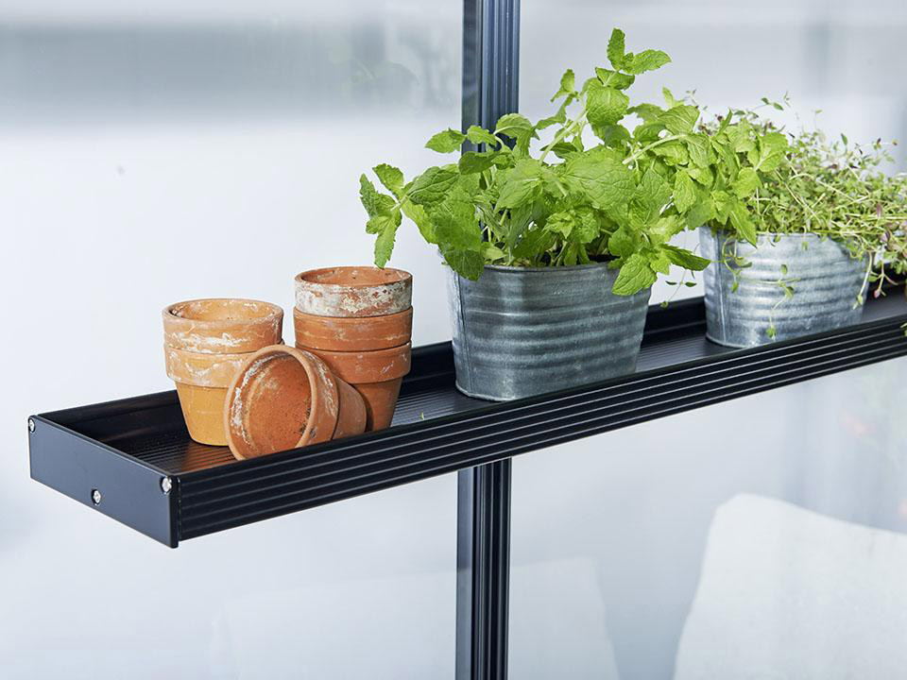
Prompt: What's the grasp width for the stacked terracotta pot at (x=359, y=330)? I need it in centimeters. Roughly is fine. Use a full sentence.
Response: The stacked terracotta pot at (x=359, y=330) has a width of 8 cm.

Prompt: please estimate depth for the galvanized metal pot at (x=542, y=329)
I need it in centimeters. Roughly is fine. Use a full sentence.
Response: Relative to the camera, the galvanized metal pot at (x=542, y=329) sits at a depth of 120 cm.

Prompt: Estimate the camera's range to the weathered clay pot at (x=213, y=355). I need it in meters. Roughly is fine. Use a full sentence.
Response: The distance between the lens and the weathered clay pot at (x=213, y=355) is 1.10 m.

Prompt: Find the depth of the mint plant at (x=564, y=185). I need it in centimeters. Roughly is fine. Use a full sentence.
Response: The camera is separated from the mint plant at (x=564, y=185) by 116 cm.

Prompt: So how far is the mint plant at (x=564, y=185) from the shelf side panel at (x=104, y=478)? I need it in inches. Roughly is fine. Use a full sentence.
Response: Going straight from the mint plant at (x=564, y=185) to the shelf side panel at (x=104, y=478) covers 14 in.

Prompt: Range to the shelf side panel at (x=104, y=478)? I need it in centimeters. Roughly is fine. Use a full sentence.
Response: From where the picture was taken, the shelf side panel at (x=104, y=478) is about 106 cm away.

